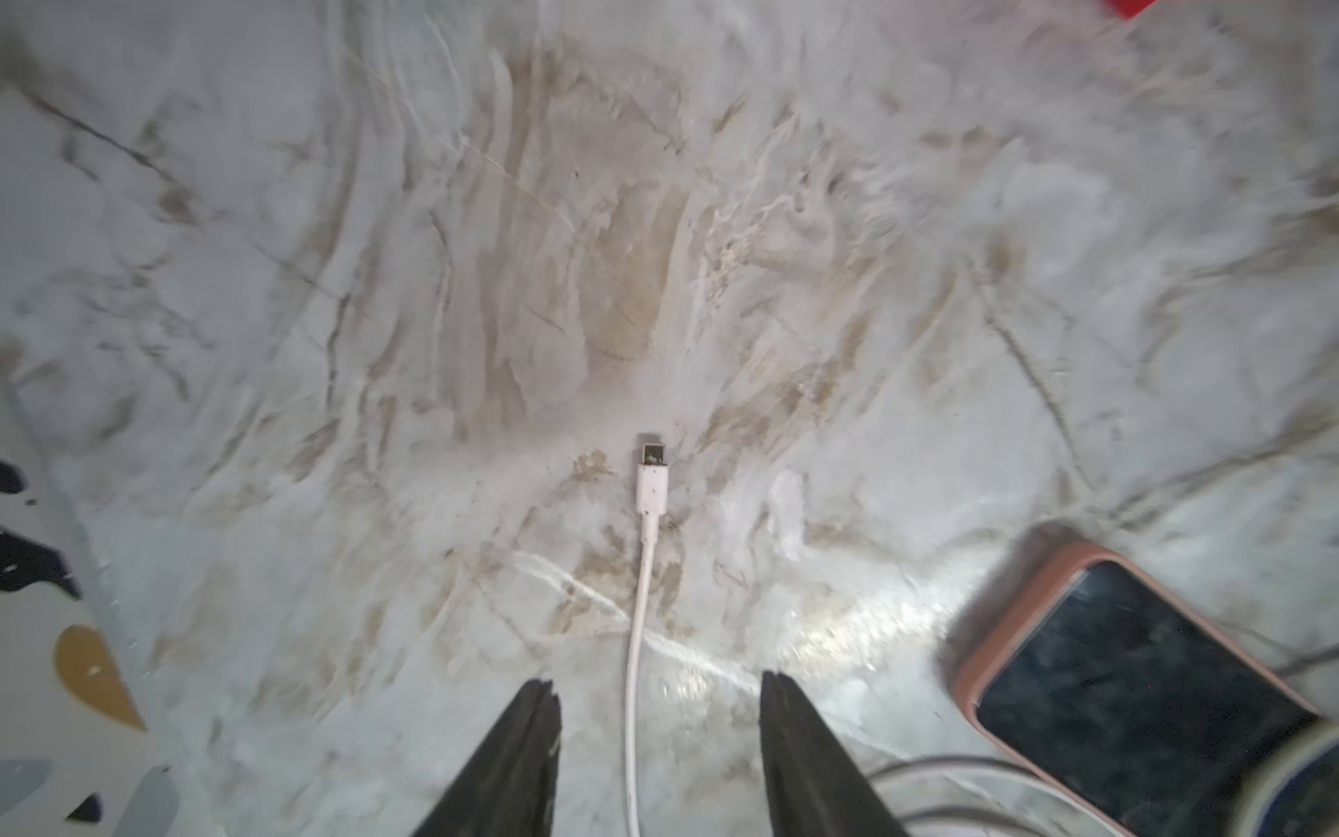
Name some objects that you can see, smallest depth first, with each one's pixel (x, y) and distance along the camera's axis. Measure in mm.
smartphone with pink case: [1096, 677]; 162 mm
white usb cable: [652, 480]; 162 mm

